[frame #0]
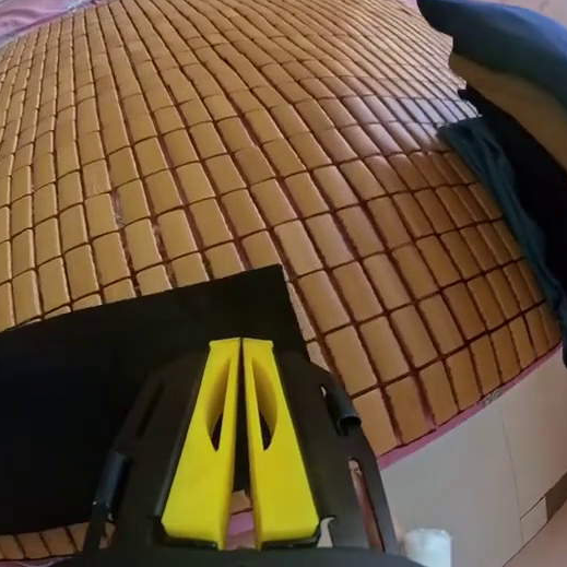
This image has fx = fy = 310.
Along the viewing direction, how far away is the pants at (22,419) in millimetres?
Roughly 132 mm from the viewpoint.

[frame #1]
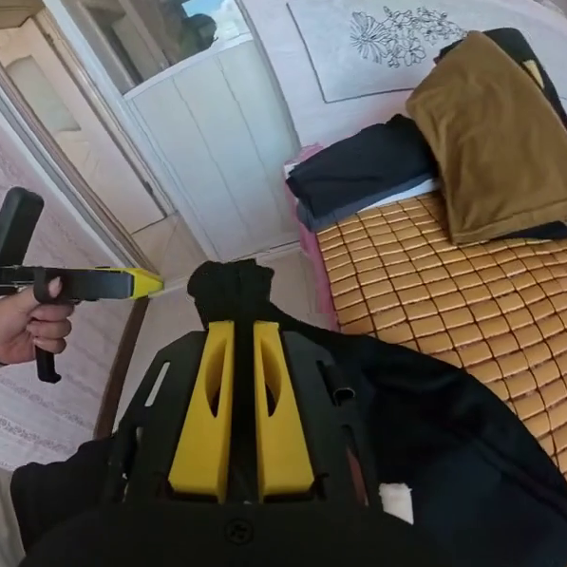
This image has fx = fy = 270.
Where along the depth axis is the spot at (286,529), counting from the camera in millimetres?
38 mm from the camera.

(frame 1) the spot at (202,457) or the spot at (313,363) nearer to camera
The spot at (202,457) is closer to the camera.

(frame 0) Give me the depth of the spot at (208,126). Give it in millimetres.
Depth: 242 mm.

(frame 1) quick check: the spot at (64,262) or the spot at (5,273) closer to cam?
The spot at (5,273) is closer to the camera.

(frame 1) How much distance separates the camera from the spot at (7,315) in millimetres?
Roughly 155 mm from the viewpoint.

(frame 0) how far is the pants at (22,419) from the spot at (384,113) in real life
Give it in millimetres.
They're about 384 mm apart.

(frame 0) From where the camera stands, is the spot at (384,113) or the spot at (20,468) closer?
Pretty sure it's the spot at (20,468).

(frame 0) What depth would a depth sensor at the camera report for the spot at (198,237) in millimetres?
198 mm from the camera.

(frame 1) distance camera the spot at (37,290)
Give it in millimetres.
159 mm or so.

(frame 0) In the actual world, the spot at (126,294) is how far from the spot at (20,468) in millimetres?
Straight line: 133 mm.

